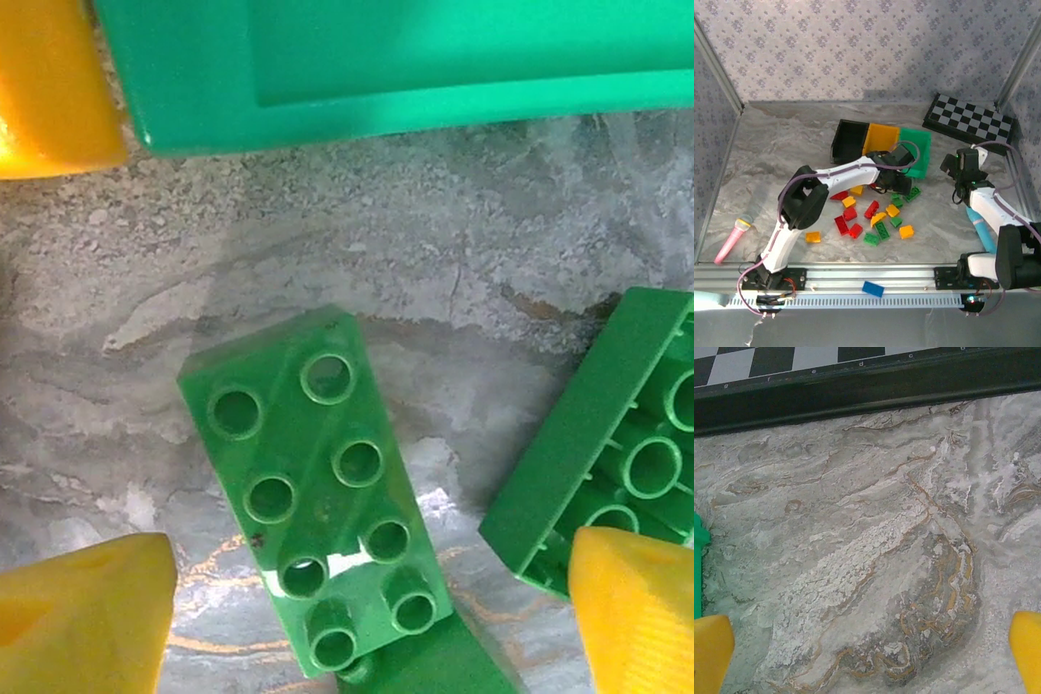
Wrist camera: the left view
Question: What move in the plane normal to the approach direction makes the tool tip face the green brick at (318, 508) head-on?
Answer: Left 9 mm; up 3 mm

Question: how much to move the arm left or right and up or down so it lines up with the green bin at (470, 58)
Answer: Right 13 mm; up 74 mm

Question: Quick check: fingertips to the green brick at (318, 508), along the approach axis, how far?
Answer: 9 mm

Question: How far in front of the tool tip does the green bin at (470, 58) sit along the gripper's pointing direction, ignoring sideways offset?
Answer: 15 mm

